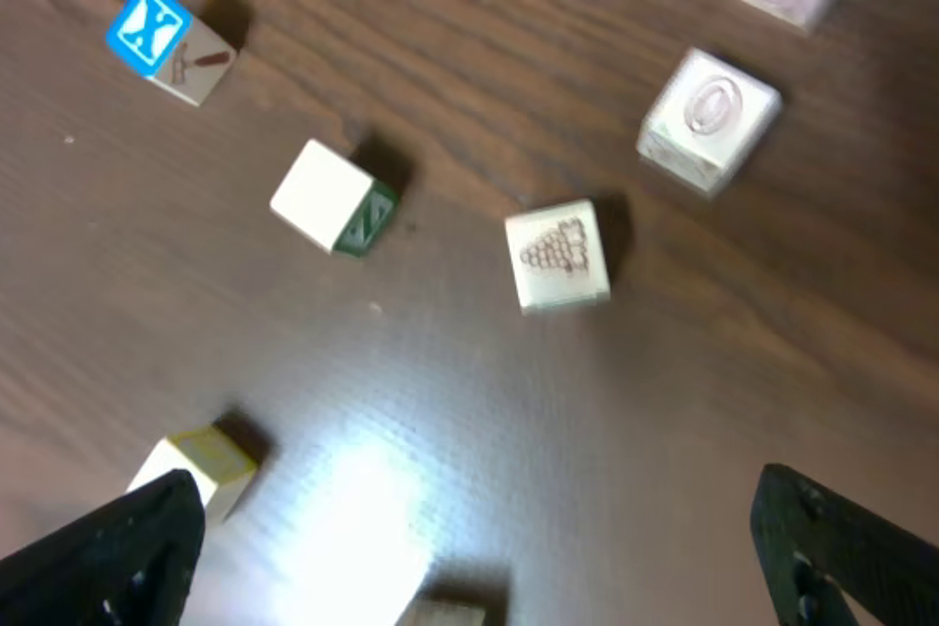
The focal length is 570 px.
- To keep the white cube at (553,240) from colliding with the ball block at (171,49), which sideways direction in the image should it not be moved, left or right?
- left
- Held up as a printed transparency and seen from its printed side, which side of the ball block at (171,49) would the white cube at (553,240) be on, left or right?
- right
